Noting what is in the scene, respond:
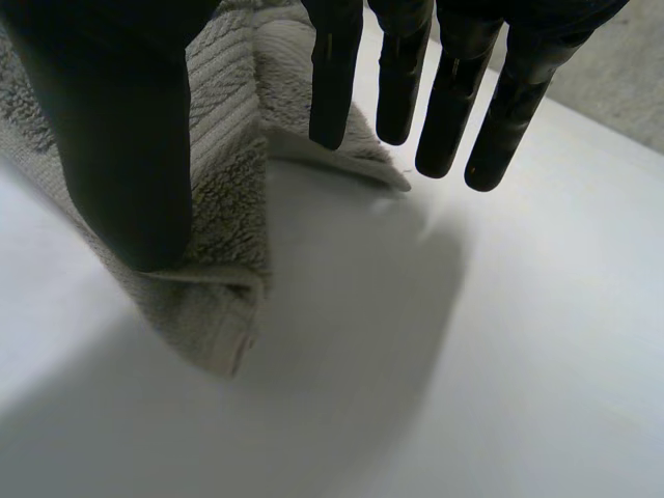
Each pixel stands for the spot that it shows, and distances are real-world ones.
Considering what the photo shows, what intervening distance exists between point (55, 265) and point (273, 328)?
0.150 m

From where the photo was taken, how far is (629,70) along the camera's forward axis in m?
0.517

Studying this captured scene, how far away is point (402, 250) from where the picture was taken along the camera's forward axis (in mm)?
342

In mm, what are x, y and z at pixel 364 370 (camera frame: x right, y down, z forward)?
(25, 85, 277)

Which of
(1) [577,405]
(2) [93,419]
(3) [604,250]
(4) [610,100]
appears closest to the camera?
(2) [93,419]

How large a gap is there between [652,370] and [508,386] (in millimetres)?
141

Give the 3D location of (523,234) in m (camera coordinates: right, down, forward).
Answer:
(0.186, -0.010, 0.389)

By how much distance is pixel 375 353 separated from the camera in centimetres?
28.6

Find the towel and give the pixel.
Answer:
(224, 208)

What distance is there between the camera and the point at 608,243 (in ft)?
1.353

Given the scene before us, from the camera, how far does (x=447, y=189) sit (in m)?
0.400

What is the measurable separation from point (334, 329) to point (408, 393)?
0.216 feet

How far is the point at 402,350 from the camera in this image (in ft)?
0.960

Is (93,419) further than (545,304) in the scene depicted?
No

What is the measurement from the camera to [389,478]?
0.243 metres

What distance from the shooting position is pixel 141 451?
0.728 feet

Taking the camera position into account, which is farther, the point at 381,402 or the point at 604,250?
the point at 604,250

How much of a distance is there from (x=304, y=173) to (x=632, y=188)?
0.397 metres

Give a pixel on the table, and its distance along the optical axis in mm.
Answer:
(467, 342), 309 mm
